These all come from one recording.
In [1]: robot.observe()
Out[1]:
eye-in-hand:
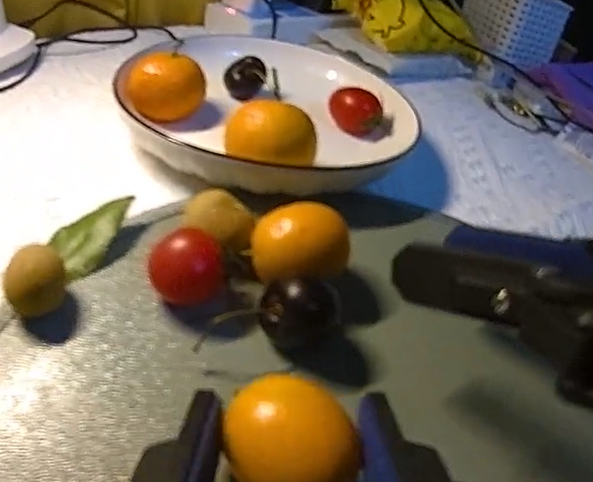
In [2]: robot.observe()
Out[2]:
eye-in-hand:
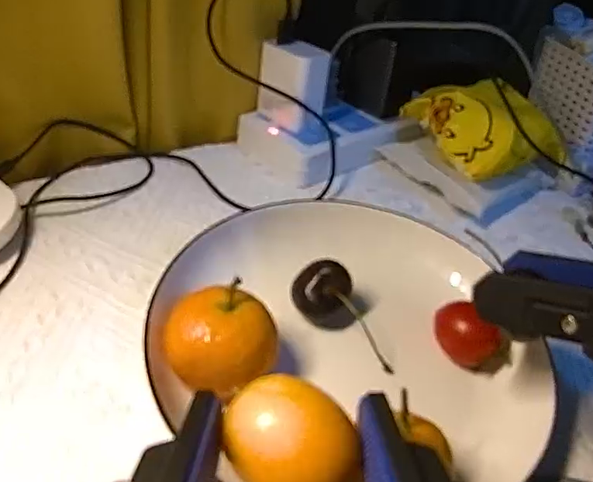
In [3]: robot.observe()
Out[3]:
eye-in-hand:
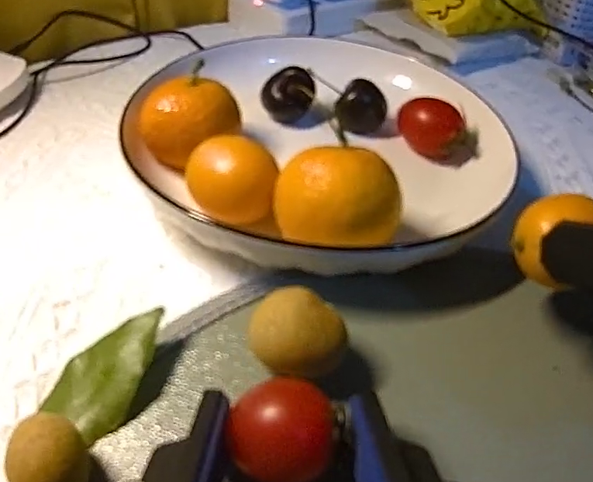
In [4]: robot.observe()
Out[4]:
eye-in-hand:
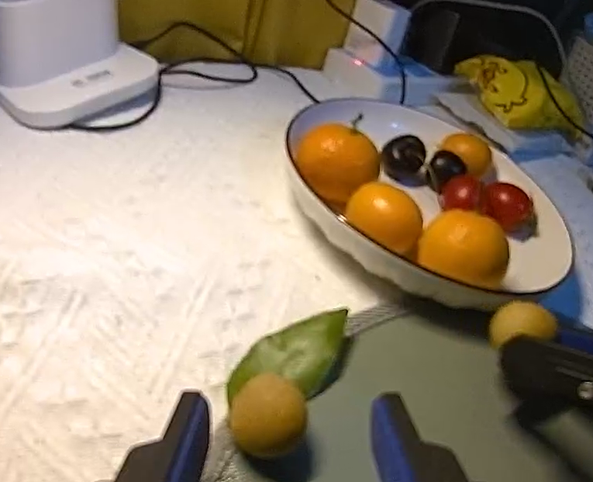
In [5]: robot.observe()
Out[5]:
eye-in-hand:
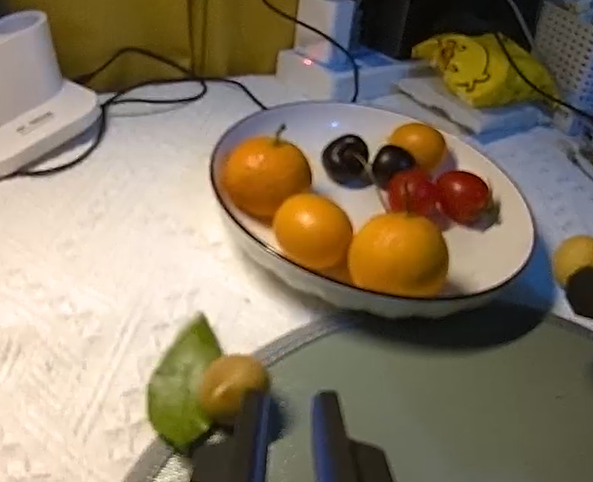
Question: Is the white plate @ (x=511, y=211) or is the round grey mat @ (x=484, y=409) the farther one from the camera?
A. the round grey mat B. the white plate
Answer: B

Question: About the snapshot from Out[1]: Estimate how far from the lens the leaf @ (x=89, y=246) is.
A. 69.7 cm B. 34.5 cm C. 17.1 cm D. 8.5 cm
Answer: C

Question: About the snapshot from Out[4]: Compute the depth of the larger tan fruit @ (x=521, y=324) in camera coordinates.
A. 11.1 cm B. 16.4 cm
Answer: B

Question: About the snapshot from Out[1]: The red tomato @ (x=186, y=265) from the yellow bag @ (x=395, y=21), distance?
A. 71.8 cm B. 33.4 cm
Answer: B

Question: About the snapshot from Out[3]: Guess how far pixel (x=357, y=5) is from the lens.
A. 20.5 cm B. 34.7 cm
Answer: B

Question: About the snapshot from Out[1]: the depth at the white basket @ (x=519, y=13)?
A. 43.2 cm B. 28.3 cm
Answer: A

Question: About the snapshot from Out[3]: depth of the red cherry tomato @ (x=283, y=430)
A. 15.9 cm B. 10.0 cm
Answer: B

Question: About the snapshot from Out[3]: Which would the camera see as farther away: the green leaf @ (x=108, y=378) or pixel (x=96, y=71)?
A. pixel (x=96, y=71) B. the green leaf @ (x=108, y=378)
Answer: A

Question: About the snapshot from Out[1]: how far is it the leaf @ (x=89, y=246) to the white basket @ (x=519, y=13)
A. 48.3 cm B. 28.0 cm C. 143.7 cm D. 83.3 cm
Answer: A

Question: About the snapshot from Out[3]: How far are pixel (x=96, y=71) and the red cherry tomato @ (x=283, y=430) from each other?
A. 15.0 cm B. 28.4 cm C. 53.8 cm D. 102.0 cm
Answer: B

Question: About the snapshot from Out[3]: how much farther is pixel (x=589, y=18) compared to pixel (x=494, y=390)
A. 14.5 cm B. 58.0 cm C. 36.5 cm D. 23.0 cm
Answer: D

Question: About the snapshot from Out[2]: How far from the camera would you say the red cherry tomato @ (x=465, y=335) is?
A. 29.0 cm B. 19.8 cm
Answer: B

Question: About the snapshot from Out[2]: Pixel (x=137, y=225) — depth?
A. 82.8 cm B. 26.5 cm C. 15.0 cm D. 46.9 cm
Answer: B

